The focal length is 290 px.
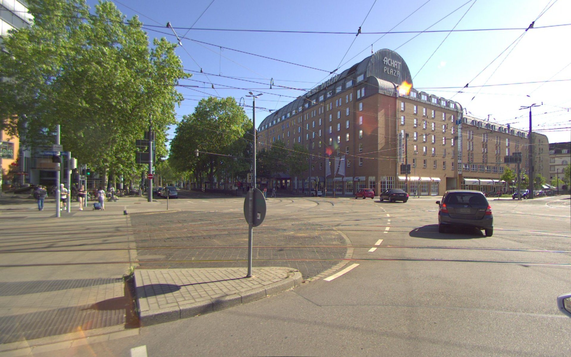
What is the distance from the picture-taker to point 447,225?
1043 centimetres

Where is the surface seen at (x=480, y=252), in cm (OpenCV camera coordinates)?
(476, 171, 724)

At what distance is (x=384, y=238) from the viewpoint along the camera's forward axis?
348 inches

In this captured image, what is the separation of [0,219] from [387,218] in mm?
17744

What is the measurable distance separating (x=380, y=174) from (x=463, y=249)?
2087 inches

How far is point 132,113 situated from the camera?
3301 centimetres

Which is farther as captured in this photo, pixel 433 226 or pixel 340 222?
pixel 340 222

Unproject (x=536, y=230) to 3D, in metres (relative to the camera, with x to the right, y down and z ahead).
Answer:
(9.16, 1.76, 10.75)

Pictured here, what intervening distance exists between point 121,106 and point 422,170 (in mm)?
58115

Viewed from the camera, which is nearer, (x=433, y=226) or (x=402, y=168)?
(x=433, y=226)

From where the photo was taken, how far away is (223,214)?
15553 millimetres

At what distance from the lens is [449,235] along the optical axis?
9435 mm

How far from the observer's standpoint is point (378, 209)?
19.4 m

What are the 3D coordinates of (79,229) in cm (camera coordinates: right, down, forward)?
(-748, 169, 1051)

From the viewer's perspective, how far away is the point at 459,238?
8.87m

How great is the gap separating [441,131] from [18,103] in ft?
243

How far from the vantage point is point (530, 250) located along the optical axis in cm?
748

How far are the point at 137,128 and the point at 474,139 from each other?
7988 cm

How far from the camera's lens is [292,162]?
56.5 meters

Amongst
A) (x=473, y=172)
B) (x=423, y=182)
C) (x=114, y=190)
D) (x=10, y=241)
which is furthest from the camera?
(x=473, y=172)

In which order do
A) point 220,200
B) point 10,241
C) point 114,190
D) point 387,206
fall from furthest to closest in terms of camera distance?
point 114,190 → point 220,200 → point 387,206 → point 10,241

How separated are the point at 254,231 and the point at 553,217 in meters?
15.7

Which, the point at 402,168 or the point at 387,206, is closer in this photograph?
the point at 387,206
